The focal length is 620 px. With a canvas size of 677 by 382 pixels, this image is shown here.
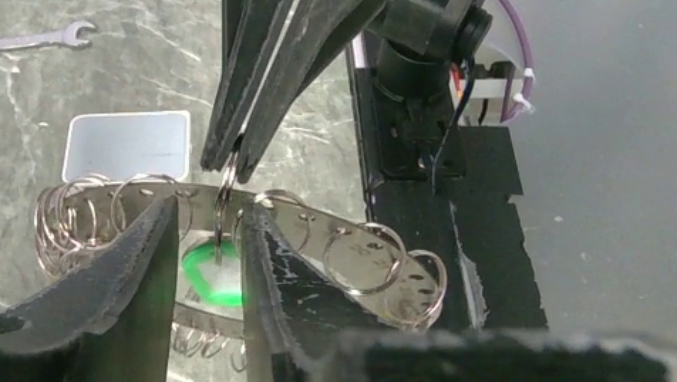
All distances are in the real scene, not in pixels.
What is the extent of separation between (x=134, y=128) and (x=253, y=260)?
16.86 inches

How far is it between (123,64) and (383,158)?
0.26 metres

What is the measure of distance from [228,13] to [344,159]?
1.211ft

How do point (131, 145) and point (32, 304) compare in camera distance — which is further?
point (131, 145)

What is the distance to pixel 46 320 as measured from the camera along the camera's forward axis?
0.07 meters

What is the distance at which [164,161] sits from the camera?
1.602ft

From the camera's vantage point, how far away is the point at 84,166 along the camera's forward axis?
1.566ft

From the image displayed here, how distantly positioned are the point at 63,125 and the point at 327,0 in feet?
1.49

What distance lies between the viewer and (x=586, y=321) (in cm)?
48.6

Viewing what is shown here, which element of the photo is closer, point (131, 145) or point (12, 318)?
point (12, 318)

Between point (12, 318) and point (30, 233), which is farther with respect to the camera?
point (30, 233)

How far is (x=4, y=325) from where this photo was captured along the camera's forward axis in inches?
2.81

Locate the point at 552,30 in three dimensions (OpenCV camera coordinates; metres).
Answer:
(0.203, -0.156, 0.619)

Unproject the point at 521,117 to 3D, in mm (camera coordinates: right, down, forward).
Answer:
(157, -66, 566)

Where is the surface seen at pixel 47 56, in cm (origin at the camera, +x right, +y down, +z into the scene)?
(-28.1, -13.0, 55.1)

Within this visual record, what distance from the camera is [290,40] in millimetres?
137

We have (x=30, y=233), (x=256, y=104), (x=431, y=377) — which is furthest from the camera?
(x=30, y=233)

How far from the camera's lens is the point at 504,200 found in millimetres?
523

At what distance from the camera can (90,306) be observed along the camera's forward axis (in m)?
0.08

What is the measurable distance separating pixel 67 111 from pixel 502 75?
0.40m

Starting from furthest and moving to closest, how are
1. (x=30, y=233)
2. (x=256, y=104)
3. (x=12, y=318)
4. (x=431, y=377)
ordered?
(x=30, y=233), (x=256, y=104), (x=12, y=318), (x=431, y=377)

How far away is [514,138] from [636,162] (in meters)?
0.10

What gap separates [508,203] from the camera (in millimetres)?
522
